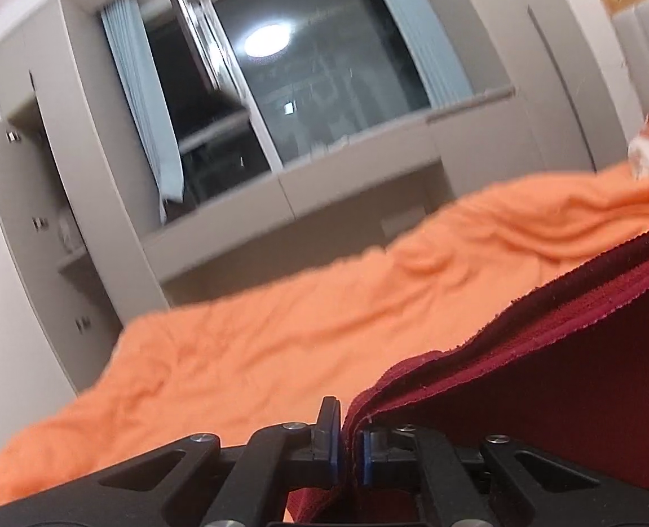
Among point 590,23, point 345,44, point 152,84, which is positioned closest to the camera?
point 590,23

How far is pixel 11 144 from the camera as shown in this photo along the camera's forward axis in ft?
5.637

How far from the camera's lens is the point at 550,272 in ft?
2.361

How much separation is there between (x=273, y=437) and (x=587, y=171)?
6.859 ft

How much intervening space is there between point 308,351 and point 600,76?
194.6 centimetres

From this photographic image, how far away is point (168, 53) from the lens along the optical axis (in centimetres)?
221.8

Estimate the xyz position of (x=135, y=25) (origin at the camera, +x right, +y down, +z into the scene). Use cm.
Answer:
(-112.7, -143.8, 203.6)

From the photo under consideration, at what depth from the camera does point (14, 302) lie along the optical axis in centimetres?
148.9

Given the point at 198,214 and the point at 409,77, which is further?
the point at 409,77

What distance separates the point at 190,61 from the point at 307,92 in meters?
0.746

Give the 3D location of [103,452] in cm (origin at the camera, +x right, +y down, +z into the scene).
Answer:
(-44.2, 35.6, 68.6)

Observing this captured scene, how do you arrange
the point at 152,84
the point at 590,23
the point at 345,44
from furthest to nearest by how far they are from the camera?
1. the point at 345,44
2. the point at 152,84
3. the point at 590,23

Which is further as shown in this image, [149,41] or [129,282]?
[149,41]

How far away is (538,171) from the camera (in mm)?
1709

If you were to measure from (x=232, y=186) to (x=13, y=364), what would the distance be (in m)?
1.582

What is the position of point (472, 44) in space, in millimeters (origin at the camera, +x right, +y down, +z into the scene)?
(718, -1127, 1833)

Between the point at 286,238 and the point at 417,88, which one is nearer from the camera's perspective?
the point at 286,238

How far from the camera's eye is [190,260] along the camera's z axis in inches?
71.08

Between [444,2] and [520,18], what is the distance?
0.444 meters

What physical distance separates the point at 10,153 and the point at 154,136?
2.694 ft

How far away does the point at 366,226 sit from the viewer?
1.903 m

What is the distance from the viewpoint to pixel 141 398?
0.894 m

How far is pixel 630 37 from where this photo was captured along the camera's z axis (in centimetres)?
107.1
